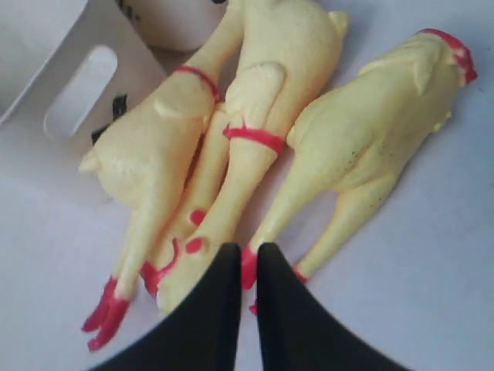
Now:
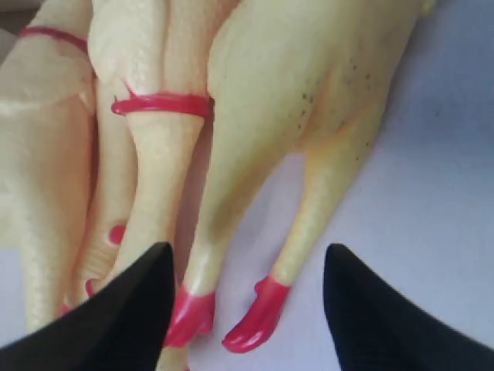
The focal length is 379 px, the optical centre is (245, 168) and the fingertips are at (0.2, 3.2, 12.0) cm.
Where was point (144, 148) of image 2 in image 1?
[238, 162]
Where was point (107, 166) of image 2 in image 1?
[202, 169]
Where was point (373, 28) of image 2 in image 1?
[400, 128]
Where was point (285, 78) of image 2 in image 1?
[345, 139]
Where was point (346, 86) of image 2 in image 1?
[378, 155]
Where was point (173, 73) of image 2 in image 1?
[272, 120]
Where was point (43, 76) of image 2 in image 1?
[189, 99]
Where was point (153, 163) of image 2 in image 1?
[239, 173]
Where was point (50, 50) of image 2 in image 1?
[196, 84]
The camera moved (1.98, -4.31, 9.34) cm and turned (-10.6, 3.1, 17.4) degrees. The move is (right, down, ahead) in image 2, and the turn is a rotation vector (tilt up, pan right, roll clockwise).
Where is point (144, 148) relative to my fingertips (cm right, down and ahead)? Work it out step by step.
Match in image 1: (238, 162)
Lens distortion: small
Without the rotation = (238, 162) rotated by (10.6, -3.1, -17.4) degrees = (205, 97)
Shift in x = 205 − 144 = 61 px
Pixels from centre = 205 − 245 = -40 px
Depth = (focal length × move right − pixels from centre × move ahead) ÷ shift = (379 × 1.98 − (-40) × 9.34) ÷ 61 = (750.42 − (-373.6)) ÷ 61 = 1124.02 ÷ 61 = 18.4 cm
Right of the camera = (x − centre x) × depth ÷ focal length = (144 − 245) × 18.4 ÷ 379 = -4.9 cm
Down from the camera = (y − centre y) × depth ÷ focal length = (148 − 168) × 18.4 ÷ 379 = -1.0 cm
From the fingertips = (right, down, depth) − fingertips = (-4.9, -1.0, 18.4) − (0.2, 3.2, 12.0) = (-5.1, -4.2, 6.4) cm
Between the fingers? no
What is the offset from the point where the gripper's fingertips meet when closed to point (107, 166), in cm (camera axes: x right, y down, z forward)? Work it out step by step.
Match in image 1: (202, 169)
Lens distortion: small
Without the rotation = (202, 169) rotated by (10.6, -3.1, -17.4) degrees = (172, 115)
Shift in x = 172 − 107 = 65 px
Pixels from centre = 172 − 245 = -73 px
Depth = (focal length × move right − pixels from centre × move ahead) ÷ shift = (379 × 1.98 − (-73) × 9.34) ÷ 65 = (750.42 − (-681.82)) ÷ 65 = 1432.24 ÷ 65 = 22.0 cm
Right of the camera = (x − centre x) × depth ÷ focal length = (107 − 245) × 22.0 ÷ 379 = -8.0 cm
Down from the camera = (y − centre y) × depth ÷ focal length = (166 − 168) × 22.0 ÷ 379 = -0.1 cm
From the fingertips = (right, down, depth) − fingertips = (-8.0, -0.1, 22.0) − (0.2, 3.2, 12.0) = (-8.2, -3.3, 10.0) cm
Between the fingers? no
